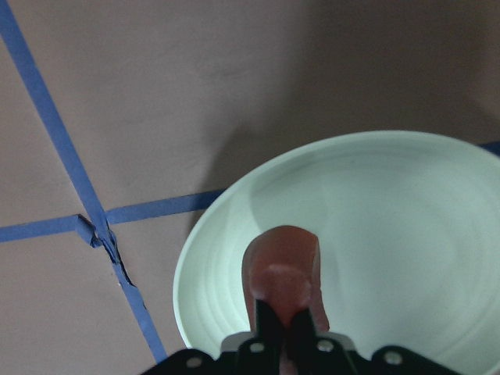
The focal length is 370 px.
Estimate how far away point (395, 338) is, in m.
0.250
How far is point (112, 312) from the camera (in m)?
0.258
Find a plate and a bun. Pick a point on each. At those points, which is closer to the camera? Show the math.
Plate: at (391, 226), depth ≈ 21.2 cm
Bun: at (283, 266), depth ≈ 14.4 cm
Comparison: 14.4 < 21.2
Closer: bun
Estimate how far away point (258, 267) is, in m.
0.147
